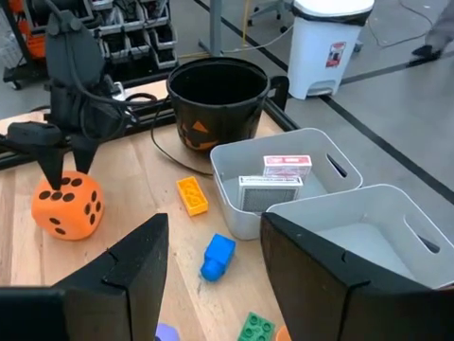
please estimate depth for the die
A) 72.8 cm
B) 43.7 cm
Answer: B
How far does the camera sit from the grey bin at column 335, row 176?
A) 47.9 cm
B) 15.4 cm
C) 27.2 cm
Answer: A
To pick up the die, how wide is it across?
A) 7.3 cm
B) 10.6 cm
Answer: B
